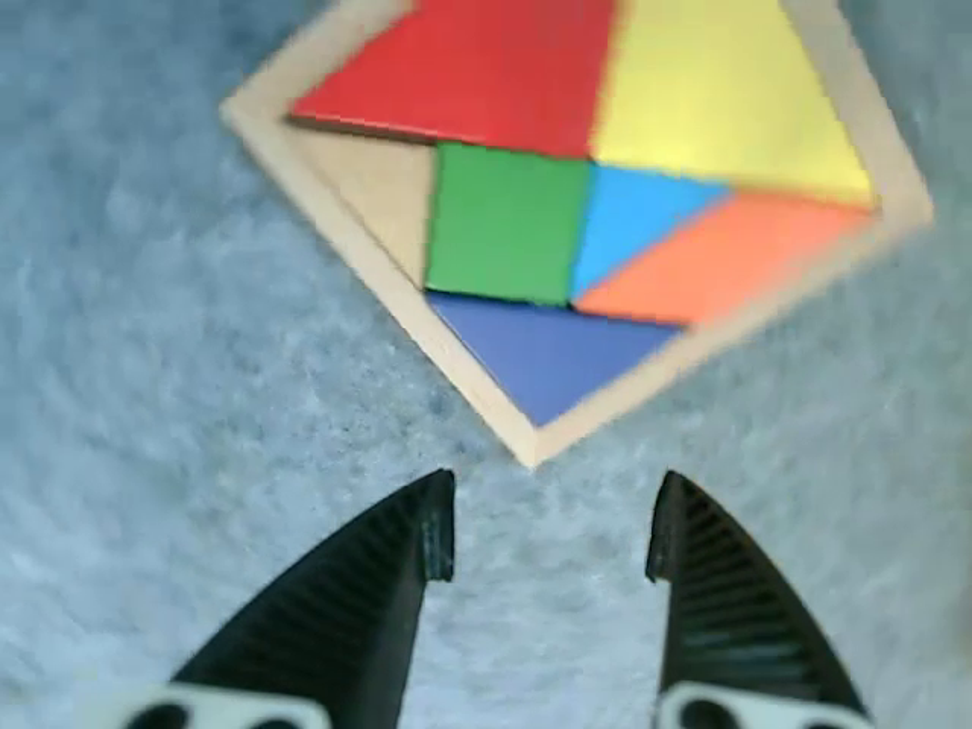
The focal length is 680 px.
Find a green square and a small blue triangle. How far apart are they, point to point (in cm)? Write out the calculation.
Green square: pixel (508, 208), depth ≈ 16.2 cm
Small blue triangle: pixel (635, 208), depth ≈ 16.2 cm
Gap across the image ≈ 3.0 cm
Depth gap = 16.2 - 16.2 = 0.0 cm
Distance = √(gap across the image² + depth gap²) = √(3.0² + 0.0²) = 3.0 cm
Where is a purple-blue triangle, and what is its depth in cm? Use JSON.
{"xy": [549, 356], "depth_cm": 18.1}
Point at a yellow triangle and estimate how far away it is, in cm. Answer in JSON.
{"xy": [714, 94], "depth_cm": 15.3}
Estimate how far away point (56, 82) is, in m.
0.160
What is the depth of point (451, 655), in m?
0.229
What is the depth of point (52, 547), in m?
0.212
